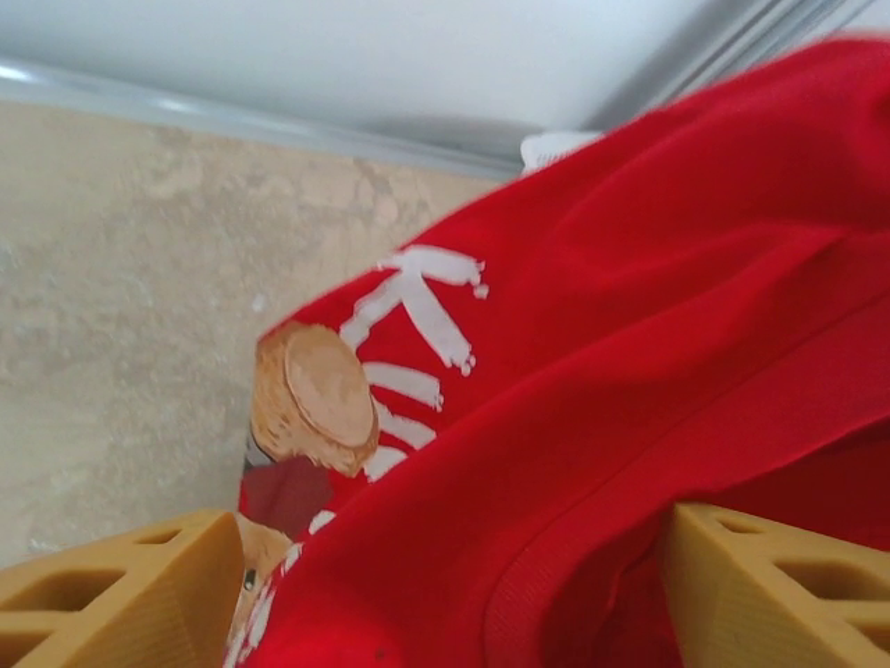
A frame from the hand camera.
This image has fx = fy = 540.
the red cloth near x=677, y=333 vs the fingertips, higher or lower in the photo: higher
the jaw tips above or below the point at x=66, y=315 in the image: below
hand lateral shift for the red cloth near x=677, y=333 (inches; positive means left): -1.6
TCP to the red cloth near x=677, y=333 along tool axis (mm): 16
